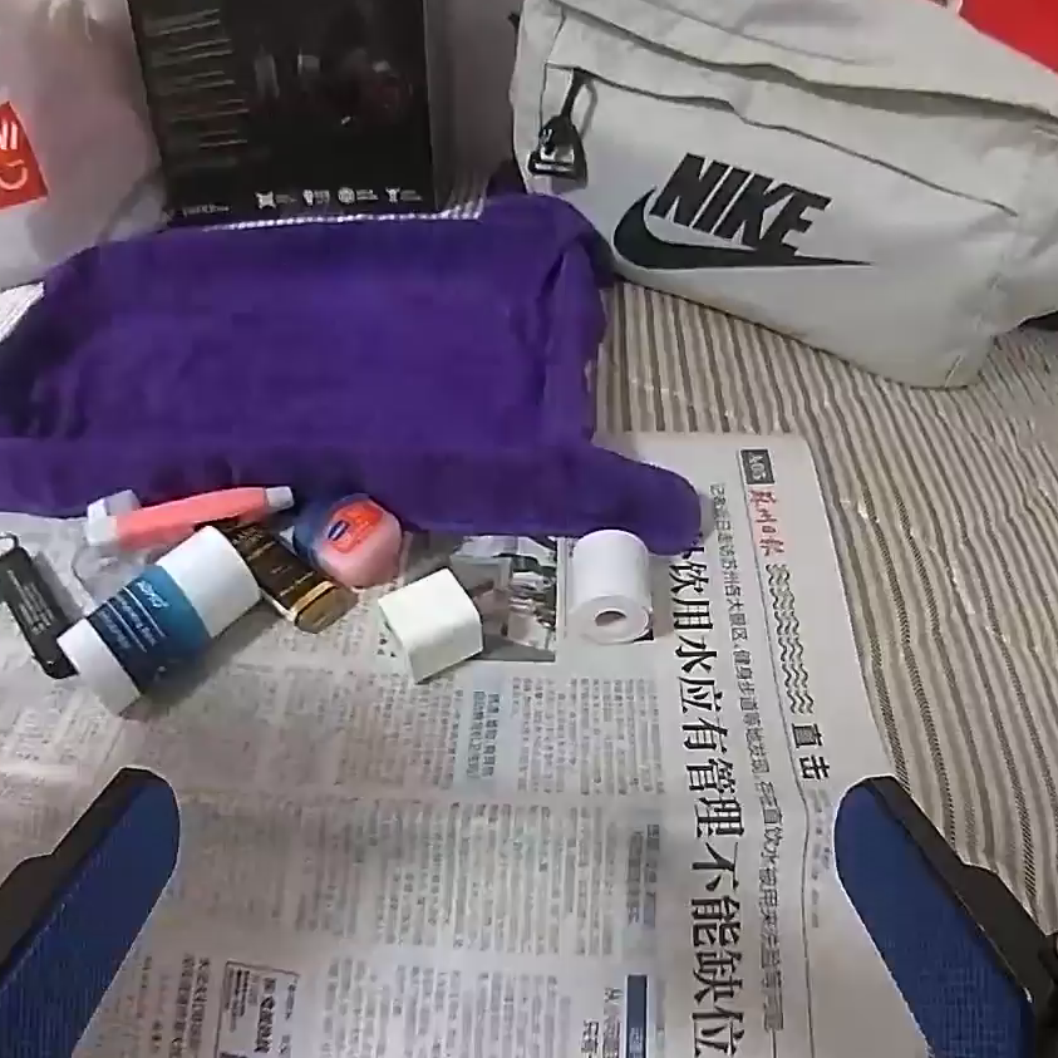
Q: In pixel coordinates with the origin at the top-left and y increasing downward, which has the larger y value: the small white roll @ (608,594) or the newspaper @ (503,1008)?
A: the newspaper
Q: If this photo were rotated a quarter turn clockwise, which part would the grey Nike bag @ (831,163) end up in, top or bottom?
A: bottom
